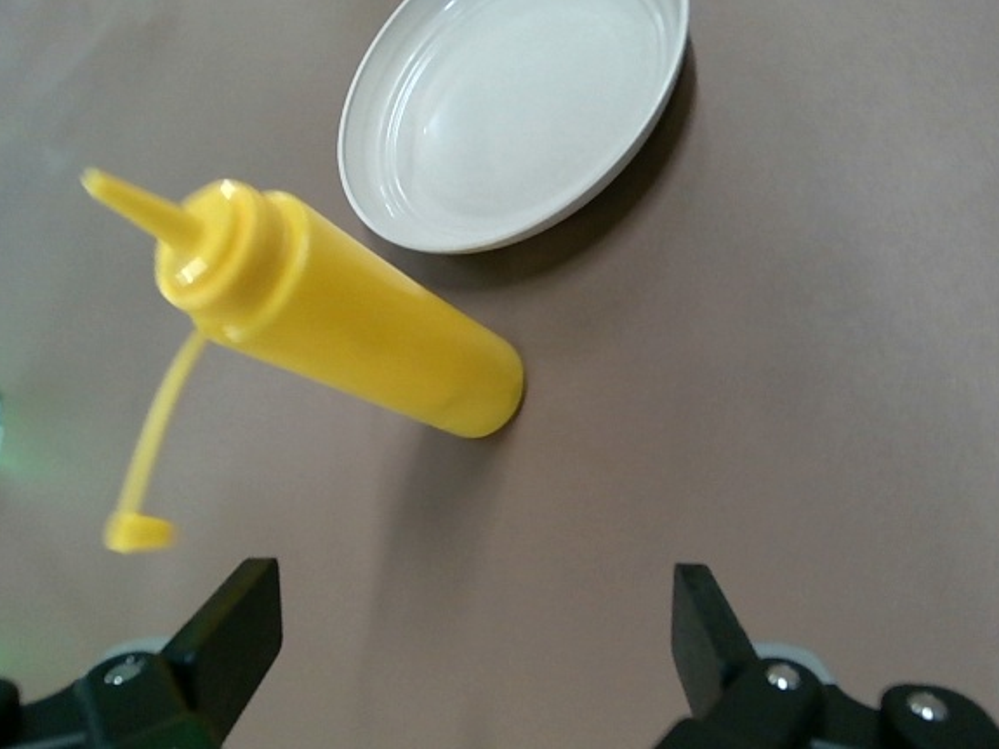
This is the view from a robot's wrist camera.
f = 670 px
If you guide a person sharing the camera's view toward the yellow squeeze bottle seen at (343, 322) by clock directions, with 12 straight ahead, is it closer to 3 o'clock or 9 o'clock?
9 o'clock
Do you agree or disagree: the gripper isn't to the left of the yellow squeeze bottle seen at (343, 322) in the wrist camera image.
agree
